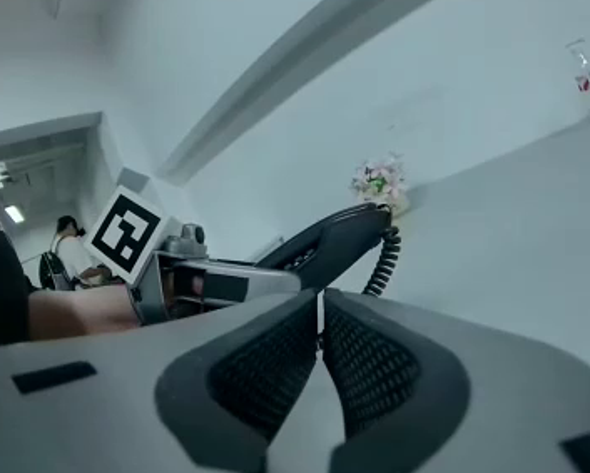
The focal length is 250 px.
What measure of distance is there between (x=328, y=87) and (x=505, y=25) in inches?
26.37

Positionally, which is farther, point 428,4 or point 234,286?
point 428,4

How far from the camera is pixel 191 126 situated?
1228mm

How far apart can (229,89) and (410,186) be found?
87.4 centimetres

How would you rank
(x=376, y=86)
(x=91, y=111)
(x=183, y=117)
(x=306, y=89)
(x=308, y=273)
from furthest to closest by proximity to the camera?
(x=91, y=111)
(x=183, y=117)
(x=306, y=89)
(x=376, y=86)
(x=308, y=273)

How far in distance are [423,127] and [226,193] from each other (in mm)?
1189

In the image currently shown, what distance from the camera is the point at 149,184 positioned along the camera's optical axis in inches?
69.43

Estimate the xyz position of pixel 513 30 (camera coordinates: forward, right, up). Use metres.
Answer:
(0.412, 0.652, 0.563)

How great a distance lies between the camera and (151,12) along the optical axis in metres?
1.03

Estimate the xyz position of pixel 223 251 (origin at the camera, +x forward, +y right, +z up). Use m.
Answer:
(1.881, -0.523, -0.120)

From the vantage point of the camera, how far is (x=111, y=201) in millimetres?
199

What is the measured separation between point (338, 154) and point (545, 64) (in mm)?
812

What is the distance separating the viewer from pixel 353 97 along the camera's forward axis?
2.697 feet

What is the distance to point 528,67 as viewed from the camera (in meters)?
0.45

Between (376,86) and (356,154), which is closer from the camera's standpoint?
(376,86)

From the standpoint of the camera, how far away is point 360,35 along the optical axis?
685 mm

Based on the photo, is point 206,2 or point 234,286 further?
point 206,2

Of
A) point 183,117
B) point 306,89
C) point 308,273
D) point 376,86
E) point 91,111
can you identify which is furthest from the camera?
point 91,111

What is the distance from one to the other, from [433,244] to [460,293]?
173mm

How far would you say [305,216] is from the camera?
1.25 meters

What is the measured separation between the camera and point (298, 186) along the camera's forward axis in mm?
1182

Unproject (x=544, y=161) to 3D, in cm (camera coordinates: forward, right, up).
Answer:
(43.0, 60.8, 14.2)

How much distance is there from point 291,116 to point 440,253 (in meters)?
0.86
